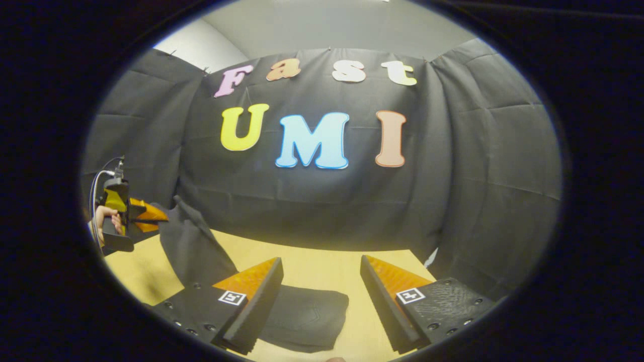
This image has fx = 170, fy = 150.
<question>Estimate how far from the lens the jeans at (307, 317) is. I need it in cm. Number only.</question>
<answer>28</answer>
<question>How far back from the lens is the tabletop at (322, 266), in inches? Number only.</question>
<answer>23</answer>
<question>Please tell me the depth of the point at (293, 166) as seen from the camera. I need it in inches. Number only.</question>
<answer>33</answer>
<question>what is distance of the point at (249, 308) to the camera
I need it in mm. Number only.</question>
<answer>62</answer>
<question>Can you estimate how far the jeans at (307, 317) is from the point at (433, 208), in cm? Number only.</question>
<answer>84</answer>
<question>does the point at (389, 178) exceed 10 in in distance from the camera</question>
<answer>yes</answer>
